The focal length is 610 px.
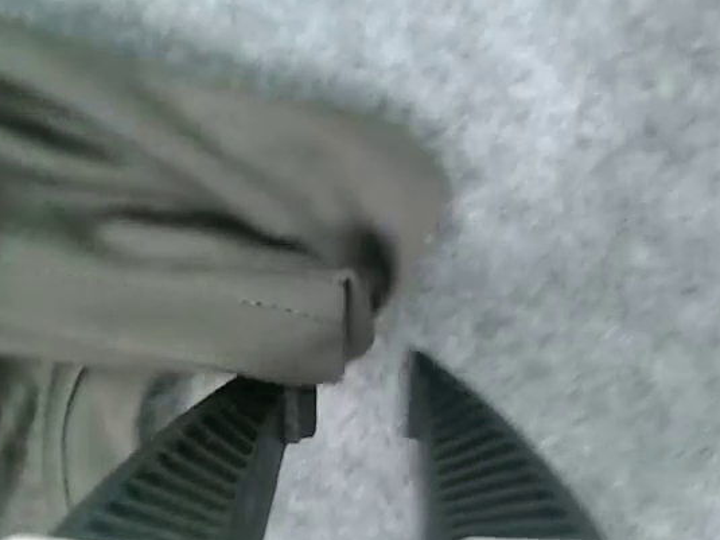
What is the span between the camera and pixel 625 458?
6.80 inches

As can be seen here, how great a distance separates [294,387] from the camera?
12.2cm

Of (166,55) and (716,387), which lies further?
(716,387)

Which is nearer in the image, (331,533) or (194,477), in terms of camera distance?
(194,477)

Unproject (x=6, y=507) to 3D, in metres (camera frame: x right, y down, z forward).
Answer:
(-0.081, 0.054, 0.139)

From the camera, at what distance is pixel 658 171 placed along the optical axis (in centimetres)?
15.0

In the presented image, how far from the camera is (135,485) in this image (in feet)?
0.287

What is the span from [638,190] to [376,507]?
105 millimetres

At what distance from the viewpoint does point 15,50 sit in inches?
4.46

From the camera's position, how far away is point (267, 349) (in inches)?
4.98

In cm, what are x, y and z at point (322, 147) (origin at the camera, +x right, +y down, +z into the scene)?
(-0.8, -2.5, 12.6)

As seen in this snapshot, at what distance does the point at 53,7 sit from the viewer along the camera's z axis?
126 mm

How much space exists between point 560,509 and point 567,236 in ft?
0.267

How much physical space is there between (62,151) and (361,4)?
7.0 cm

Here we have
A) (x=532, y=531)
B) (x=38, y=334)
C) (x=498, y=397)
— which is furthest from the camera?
(x=498, y=397)

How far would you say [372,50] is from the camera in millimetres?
136

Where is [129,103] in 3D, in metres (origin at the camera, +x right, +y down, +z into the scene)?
(-0.045, -0.033, 0.118)

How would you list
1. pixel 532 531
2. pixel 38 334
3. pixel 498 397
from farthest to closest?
1. pixel 498 397
2. pixel 38 334
3. pixel 532 531

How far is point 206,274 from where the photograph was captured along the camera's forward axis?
4.95 inches

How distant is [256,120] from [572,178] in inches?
3.02

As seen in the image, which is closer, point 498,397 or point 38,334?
point 38,334

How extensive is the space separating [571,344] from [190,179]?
0.104 m

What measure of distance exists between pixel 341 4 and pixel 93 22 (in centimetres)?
5.3
